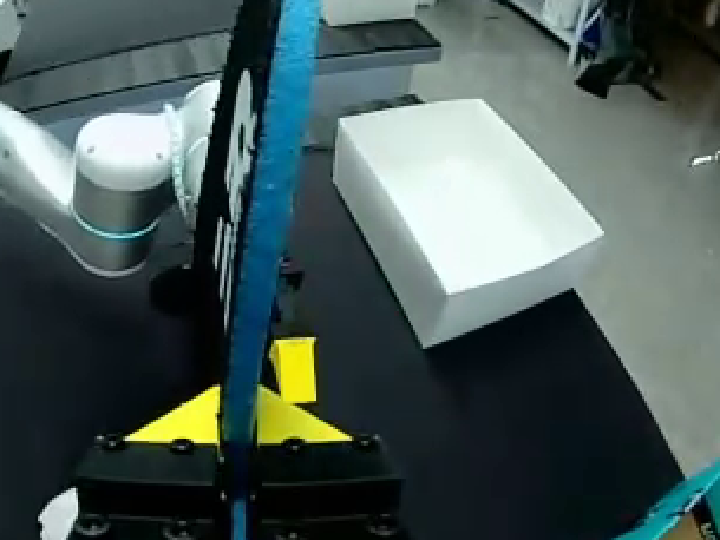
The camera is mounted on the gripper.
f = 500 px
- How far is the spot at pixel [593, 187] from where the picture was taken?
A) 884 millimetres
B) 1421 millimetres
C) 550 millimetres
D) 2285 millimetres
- D
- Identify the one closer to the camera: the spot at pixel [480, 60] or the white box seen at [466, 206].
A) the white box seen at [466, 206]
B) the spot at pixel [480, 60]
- A
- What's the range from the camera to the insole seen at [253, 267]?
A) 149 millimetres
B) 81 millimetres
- B
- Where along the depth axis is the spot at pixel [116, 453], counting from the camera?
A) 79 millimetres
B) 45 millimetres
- A
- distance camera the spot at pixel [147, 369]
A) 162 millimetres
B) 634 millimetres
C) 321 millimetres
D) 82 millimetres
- B
